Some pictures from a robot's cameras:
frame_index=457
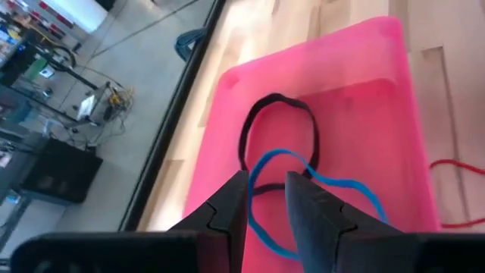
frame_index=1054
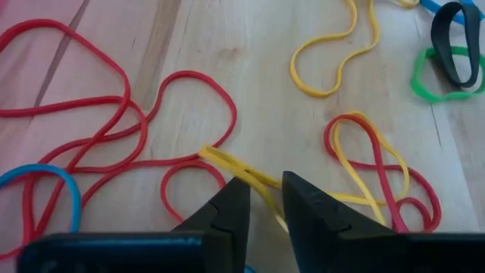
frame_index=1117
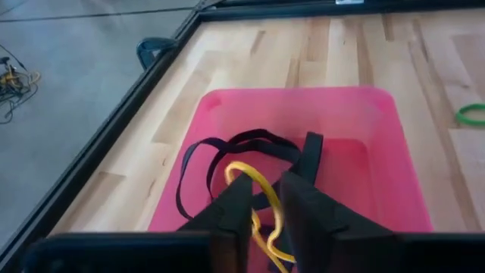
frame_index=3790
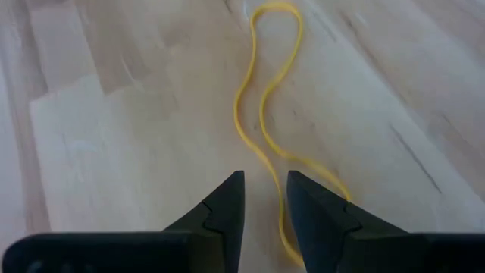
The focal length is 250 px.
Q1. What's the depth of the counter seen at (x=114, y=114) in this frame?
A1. 0.13 m

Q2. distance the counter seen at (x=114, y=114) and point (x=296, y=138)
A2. 0.10 m

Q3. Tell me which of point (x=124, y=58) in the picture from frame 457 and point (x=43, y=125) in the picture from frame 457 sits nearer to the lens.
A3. Point (x=43, y=125) in the picture from frame 457

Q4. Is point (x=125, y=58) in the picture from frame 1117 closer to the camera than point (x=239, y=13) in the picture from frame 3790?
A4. No

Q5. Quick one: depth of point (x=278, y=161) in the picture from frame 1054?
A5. 0.12 m

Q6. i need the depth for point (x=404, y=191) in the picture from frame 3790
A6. 0.10 m

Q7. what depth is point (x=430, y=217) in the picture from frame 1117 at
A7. 0.21 m

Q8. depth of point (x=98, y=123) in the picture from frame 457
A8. 2.73 m

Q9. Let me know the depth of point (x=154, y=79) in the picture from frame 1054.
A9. 0.12 m

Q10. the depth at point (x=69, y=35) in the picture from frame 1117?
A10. 2.79 m

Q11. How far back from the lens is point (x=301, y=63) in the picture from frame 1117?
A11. 0.39 m

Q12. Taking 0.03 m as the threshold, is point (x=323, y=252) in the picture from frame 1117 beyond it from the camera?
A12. Yes

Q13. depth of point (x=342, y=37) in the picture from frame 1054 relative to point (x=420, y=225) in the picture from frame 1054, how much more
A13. 0.04 m

